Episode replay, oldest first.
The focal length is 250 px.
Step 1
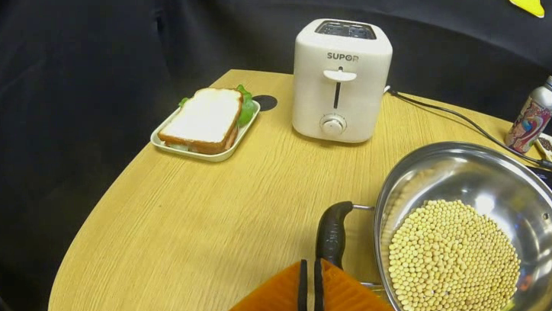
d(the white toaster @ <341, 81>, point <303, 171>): 0.129 metres.
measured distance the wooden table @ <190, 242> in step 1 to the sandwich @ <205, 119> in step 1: 0.181 metres.
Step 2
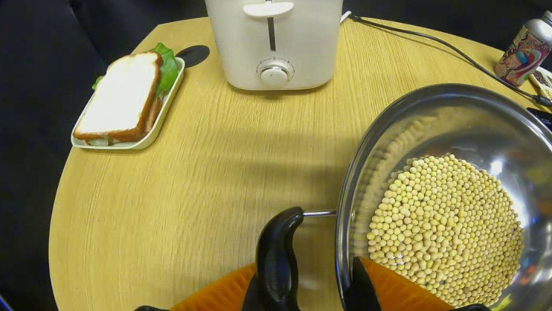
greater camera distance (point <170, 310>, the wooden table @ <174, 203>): The wooden table @ <174, 203>.
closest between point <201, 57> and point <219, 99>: Point <219, 99>.
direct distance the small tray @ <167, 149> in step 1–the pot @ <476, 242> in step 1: 0.410 metres.
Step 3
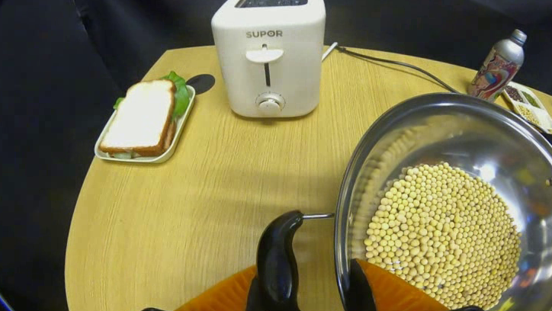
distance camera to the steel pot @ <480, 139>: 0.185 metres.
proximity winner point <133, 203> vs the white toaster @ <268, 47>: The white toaster @ <268, 47>.
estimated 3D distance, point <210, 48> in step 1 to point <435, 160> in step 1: 0.566 metres.
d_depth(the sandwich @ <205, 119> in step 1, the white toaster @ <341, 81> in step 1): 0.077 metres.
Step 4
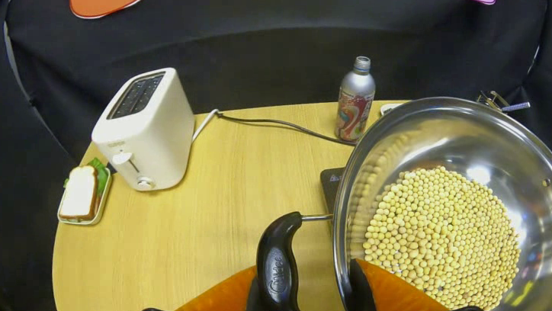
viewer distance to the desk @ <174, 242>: 0.338 metres.
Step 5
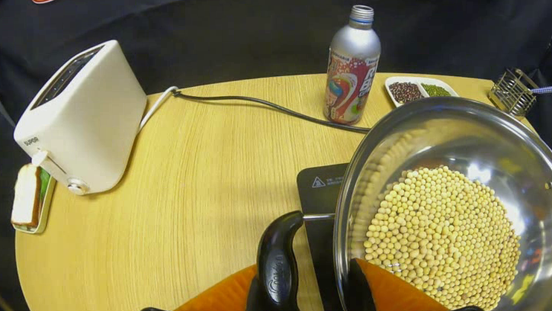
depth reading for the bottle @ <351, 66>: 0.245 metres.
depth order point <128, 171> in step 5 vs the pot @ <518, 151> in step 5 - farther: Point <128, 171> in step 5.
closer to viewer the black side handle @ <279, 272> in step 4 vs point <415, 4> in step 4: The black side handle @ <279, 272> in step 4.
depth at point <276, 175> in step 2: 0.209 metres.
